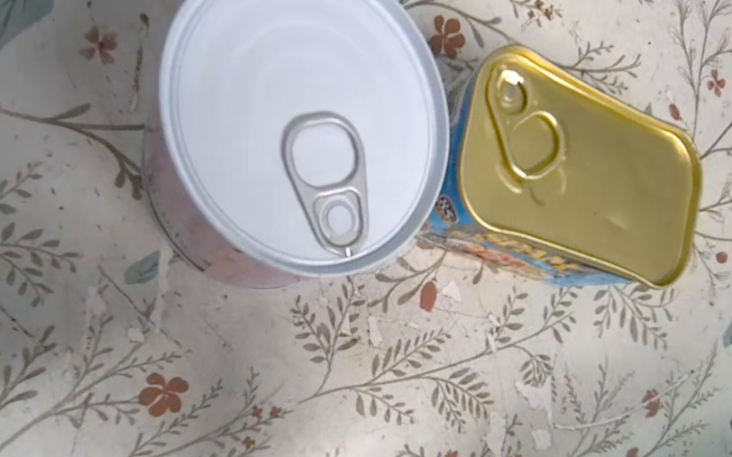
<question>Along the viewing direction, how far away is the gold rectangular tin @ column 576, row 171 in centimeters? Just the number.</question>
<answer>20.8</answer>
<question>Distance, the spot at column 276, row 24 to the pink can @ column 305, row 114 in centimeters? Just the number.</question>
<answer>2.1</answer>
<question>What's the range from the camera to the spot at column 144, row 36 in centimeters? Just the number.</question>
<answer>20.4</answer>
